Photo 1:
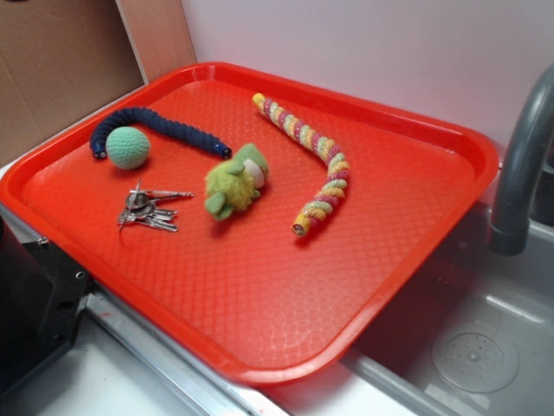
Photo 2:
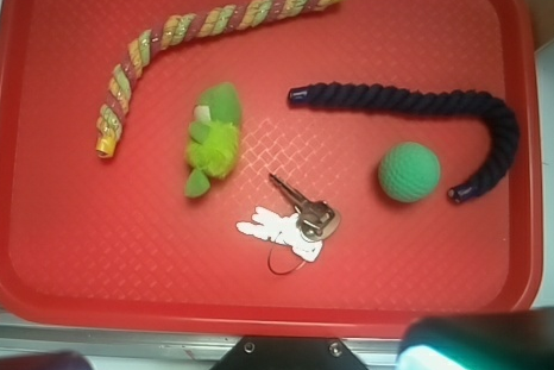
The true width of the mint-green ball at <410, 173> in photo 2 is 1.5 inches.
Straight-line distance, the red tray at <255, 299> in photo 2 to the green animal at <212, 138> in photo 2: 4.5 inches.
